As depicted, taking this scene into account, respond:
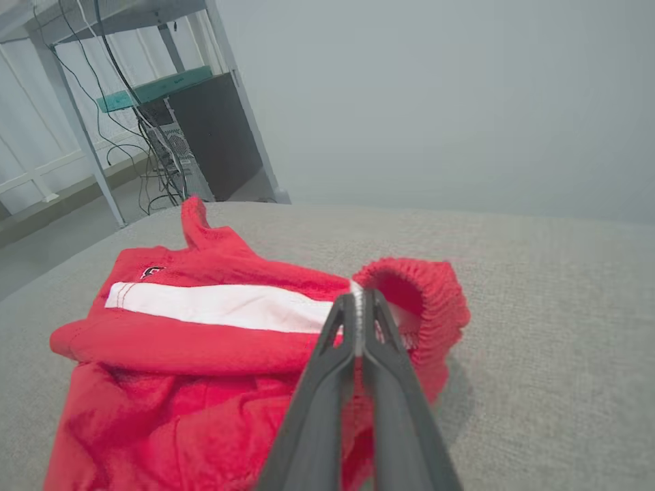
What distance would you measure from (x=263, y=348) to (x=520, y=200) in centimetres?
54.3

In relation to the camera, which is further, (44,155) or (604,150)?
(44,155)

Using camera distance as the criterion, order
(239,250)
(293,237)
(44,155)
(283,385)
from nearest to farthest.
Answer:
1. (283,385)
2. (239,250)
3. (293,237)
4. (44,155)

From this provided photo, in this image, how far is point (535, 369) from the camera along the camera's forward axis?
15.6cm

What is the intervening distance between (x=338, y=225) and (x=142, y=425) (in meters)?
0.235

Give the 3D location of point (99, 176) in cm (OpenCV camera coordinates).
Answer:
(-89.7, -26.7, 140.4)

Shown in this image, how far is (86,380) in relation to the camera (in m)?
0.187

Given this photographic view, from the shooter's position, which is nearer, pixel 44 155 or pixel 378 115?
pixel 378 115

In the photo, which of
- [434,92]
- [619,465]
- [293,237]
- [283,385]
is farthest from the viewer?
[434,92]

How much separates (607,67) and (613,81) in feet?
0.066

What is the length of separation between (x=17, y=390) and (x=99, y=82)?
7.017 feet

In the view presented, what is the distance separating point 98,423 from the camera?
160mm

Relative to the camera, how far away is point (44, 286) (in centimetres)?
41.3

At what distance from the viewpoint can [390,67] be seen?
55.7 centimetres

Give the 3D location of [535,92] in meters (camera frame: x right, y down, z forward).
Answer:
(0.296, -0.219, 0.469)

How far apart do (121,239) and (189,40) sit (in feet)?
7.172

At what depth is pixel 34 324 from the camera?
333 mm

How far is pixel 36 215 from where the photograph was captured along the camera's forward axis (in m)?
1.874

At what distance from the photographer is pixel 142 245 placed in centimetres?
43.5

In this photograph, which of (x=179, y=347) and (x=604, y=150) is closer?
(x=179, y=347)

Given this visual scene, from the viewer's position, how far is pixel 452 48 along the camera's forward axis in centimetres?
49.6

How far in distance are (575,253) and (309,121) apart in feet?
1.888

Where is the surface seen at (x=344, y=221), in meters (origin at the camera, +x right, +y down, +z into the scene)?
(0.017, -0.024, 0.354)
